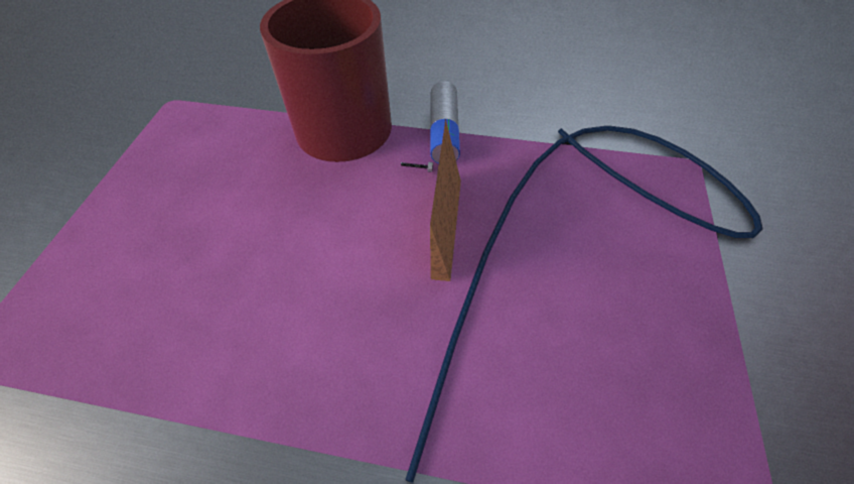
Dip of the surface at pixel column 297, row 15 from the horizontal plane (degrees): 90 degrees
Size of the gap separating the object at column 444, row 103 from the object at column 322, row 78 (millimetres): 30 millimetres
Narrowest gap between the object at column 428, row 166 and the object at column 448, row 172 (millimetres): 10 millimetres
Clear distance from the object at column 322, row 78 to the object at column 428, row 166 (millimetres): 26 millimetres
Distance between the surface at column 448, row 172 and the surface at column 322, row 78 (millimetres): 95 millimetres
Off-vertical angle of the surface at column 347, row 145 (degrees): 0 degrees
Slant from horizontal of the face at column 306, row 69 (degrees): 90 degrees
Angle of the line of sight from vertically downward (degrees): 35 degrees
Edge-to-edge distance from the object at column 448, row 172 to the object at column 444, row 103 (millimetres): 14 millimetres
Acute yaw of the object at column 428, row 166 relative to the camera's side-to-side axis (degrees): 10 degrees
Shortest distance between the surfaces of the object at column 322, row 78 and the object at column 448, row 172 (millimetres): 58 millimetres
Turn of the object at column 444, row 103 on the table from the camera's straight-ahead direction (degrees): 2 degrees
